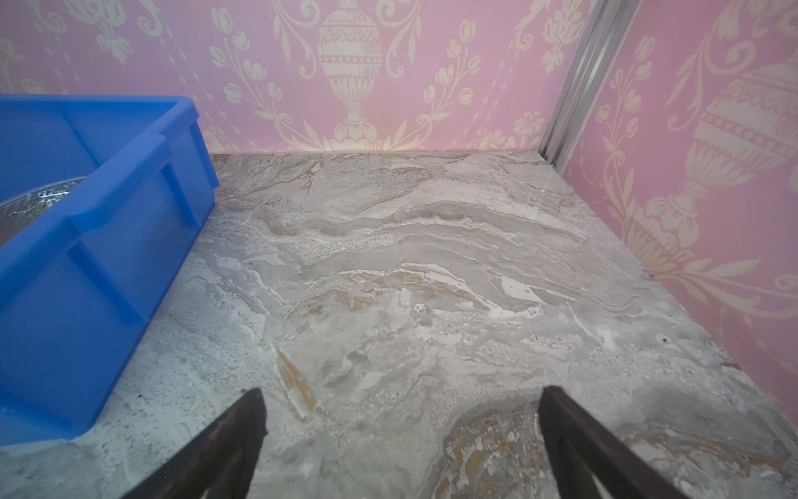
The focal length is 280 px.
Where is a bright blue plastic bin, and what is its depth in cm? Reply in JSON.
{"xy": [89, 265], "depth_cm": 15.1}
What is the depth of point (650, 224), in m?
0.329
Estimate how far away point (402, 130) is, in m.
0.435
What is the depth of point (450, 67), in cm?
38.7
